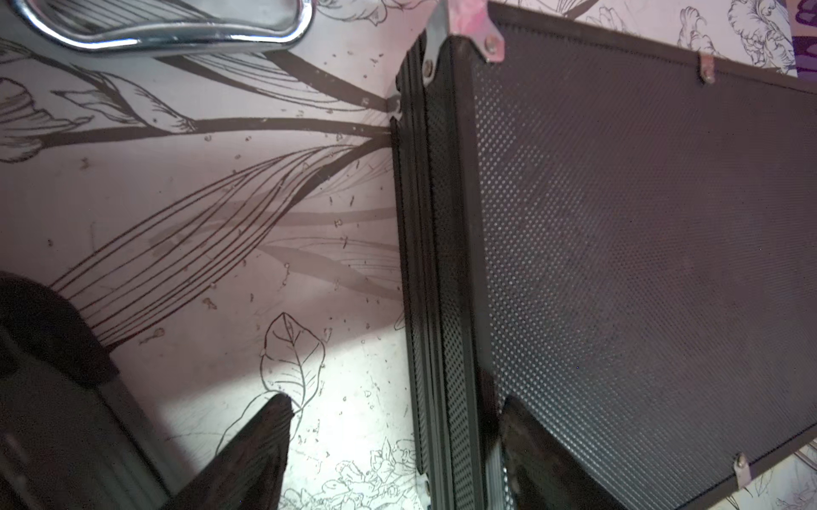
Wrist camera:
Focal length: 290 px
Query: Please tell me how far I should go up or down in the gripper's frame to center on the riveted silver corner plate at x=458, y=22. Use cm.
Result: 10.8 centimetres up
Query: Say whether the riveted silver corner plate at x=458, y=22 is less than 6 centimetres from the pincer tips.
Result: No
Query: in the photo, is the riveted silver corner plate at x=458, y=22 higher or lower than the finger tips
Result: Higher
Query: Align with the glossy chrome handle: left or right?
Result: Left
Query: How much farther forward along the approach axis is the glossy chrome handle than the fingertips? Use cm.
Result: Approx. 8.3 centimetres
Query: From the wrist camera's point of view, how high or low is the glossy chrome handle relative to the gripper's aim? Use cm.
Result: 10.9 centimetres up
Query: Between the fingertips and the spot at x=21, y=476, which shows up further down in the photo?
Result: The spot at x=21, y=476
